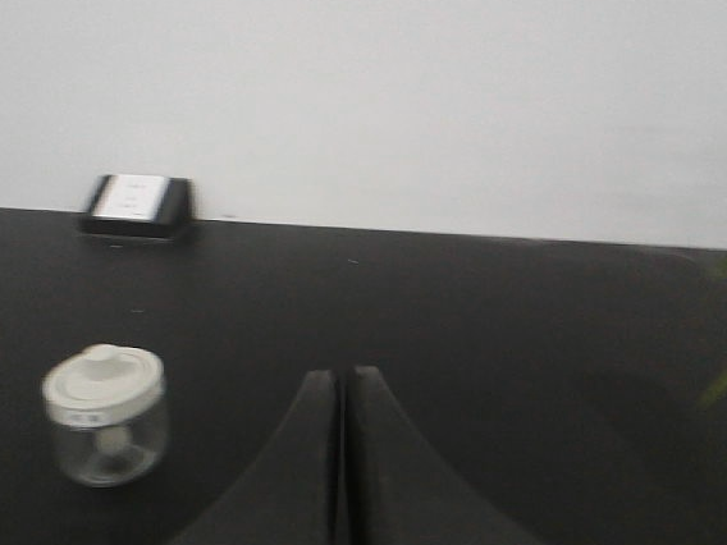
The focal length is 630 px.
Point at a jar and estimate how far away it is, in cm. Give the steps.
Location: (106, 413)
Endpoints: (94, 346), (125, 483)
Size in pixels = √((125 − 94)² + (483 − 346)²) = 140 px
True size ≈ 10.5 cm
Depth = focal length × true size / size in pixels = 630 × 10.5 / 140 = 47.2 cm
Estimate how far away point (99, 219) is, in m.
0.944
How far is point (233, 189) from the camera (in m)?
0.986
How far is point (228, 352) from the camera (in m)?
0.651
